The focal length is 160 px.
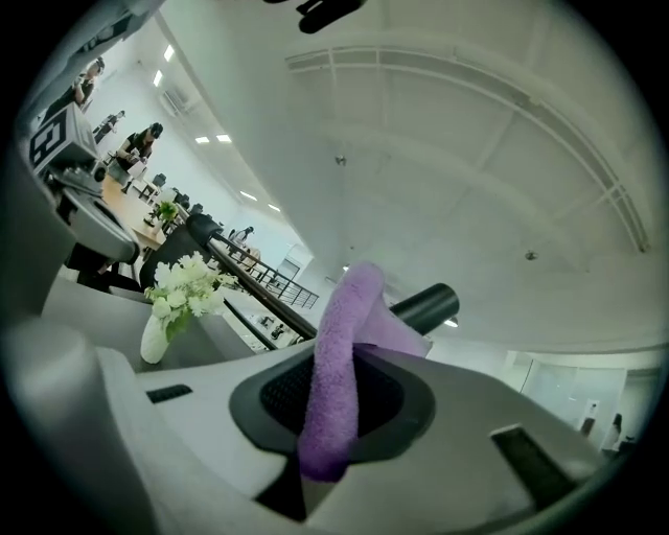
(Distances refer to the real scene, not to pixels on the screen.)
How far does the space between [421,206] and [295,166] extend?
2.502 m

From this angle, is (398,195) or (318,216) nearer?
(398,195)

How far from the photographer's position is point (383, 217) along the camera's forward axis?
142.14 inches

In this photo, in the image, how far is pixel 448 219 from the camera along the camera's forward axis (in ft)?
8.338

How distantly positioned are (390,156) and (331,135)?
1107 mm

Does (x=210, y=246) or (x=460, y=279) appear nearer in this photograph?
(x=210, y=246)

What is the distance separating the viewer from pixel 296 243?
6307 millimetres

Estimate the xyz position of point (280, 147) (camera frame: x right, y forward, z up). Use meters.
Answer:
(-0.915, 2.180, 1.905)

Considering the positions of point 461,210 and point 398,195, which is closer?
point 461,210

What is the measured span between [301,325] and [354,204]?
3535mm

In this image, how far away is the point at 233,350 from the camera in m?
0.557

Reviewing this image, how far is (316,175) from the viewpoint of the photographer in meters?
2.927

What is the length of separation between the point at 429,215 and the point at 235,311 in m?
3.372

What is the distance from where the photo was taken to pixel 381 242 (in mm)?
4551

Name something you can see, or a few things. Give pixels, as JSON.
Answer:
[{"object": "cloth", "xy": [340, 366]}]

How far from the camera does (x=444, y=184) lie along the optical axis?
2049mm

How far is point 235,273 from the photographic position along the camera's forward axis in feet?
2.974

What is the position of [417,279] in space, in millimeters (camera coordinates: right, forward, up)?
(2789, 4964, -586)
